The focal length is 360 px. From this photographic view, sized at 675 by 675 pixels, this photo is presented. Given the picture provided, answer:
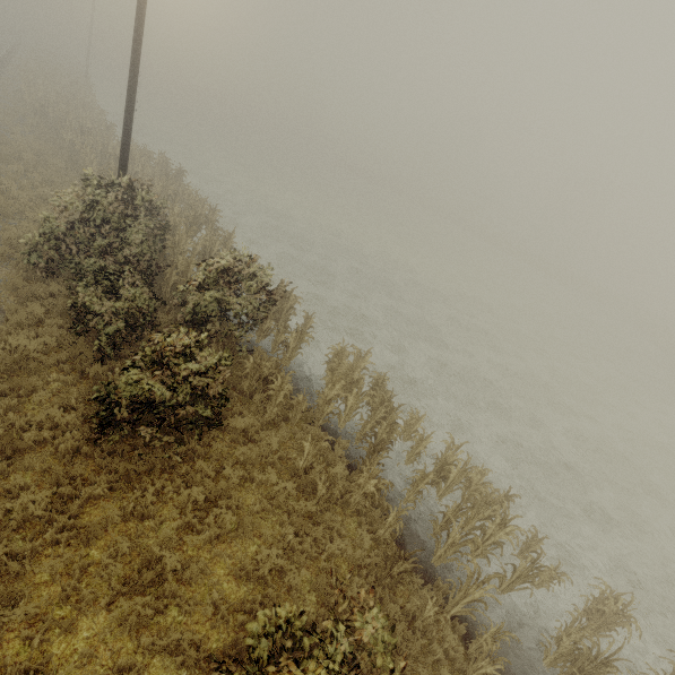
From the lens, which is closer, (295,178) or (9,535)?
(9,535)

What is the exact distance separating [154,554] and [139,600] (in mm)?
730

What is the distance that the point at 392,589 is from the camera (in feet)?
25.5

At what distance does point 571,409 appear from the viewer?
767 inches

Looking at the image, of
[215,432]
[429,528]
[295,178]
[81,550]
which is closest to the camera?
[81,550]

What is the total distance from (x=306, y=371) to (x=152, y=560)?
306 inches

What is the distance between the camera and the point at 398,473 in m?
10.9

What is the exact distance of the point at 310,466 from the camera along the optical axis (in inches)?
363

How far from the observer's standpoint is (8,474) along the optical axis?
7.05 meters

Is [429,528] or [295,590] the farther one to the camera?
[429,528]

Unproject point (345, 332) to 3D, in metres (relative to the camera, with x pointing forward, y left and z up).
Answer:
(17.17, -0.39, 0.22)

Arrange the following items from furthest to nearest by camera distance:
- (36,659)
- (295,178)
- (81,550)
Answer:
(295,178), (81,550), (36,659)

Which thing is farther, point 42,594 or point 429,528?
point 429,528

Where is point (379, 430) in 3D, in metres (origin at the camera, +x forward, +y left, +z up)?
(10.59, -1.24, -2.72)

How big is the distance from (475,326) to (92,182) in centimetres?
2215

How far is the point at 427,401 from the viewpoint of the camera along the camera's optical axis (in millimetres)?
14873

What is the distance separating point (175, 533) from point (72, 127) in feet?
90.6

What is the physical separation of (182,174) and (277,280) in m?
11.0

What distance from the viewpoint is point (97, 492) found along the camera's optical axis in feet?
23.3
